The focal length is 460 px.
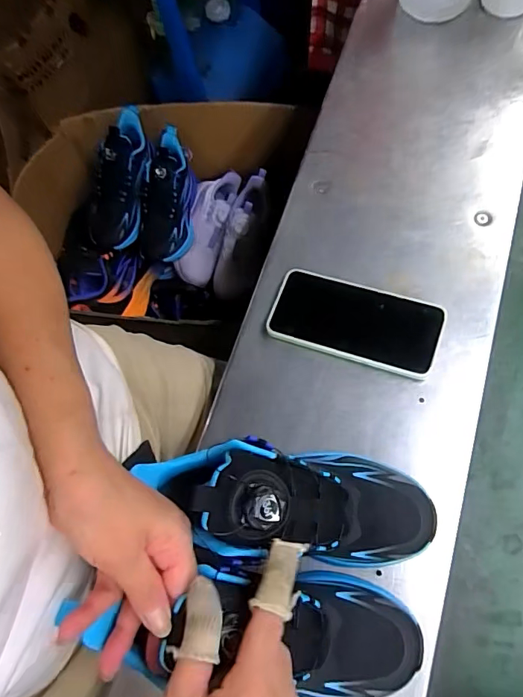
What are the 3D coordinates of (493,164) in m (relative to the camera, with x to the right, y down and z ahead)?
(0.254, -0.198, 0.509)

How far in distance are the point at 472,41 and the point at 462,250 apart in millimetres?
297

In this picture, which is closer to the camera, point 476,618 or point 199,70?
point 476,618

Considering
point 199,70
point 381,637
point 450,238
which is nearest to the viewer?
point 381,637

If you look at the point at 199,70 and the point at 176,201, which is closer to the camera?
the point at 176,201

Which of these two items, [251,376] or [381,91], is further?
[381,91]

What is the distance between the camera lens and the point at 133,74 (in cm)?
127.6

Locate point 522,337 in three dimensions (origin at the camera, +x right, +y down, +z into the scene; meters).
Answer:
(0.255, -0.010, 0.443)

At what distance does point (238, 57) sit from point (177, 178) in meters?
0.696

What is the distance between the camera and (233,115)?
84.9 centimetres

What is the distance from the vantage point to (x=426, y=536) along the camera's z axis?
33.6 centimetres

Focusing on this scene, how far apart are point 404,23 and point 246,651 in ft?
2.330

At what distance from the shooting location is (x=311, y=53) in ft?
3.130

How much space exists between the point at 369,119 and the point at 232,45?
0.988 metres

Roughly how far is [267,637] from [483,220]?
44.0 cm

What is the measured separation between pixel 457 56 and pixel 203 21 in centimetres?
100.5

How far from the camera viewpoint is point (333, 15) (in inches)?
33.90

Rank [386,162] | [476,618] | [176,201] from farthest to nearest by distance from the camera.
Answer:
[176,201] > [386,162] > [476,618]

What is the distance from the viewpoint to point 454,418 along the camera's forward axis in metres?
0.417

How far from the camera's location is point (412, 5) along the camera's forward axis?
59.4 centimetres

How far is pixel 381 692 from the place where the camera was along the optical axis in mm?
301

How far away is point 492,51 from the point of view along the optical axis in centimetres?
57.1

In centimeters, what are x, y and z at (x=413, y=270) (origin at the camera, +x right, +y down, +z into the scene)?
(15.4, -7.7, 46.7)
